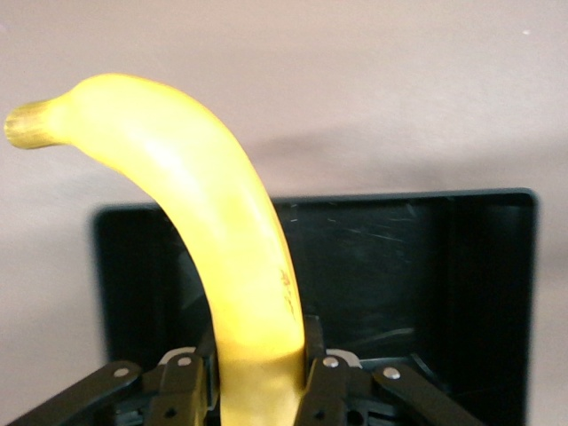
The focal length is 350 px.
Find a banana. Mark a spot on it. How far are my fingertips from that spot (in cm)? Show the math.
Where the fingertips would meet: pixel (265, 346), depth ~ 16.4 cm
Banana: pixel (137, 124), depth ~ 10.8 cm
Forward = object depth - fingertip depth = 10.8 - 16.4 = -5.6 cm
Right of the fingertips ~ -3.7 cm
Down from the fingertips ~ -9.1 cm
Straight-line distance = sqrt(forward**2 + right**2 + down**2) = sqrt((-5.6)**2 + (-3.7)**2 + (-9.1)**2) = 11.3 cm
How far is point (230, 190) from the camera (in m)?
0.11
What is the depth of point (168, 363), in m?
0.12
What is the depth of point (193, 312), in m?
0.34
